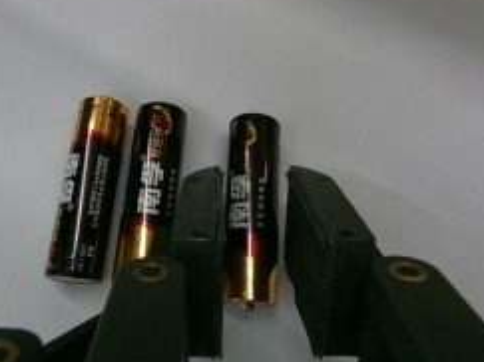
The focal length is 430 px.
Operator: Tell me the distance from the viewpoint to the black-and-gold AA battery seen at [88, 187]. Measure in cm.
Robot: 10.9 cm
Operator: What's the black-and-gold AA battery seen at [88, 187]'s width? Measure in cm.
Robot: 1.3 cm
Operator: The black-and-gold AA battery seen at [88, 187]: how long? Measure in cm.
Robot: 4.9 cm
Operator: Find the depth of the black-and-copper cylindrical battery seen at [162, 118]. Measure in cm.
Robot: 11.5 cm
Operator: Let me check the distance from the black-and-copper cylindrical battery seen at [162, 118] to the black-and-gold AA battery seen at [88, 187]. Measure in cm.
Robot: 2.6 cm
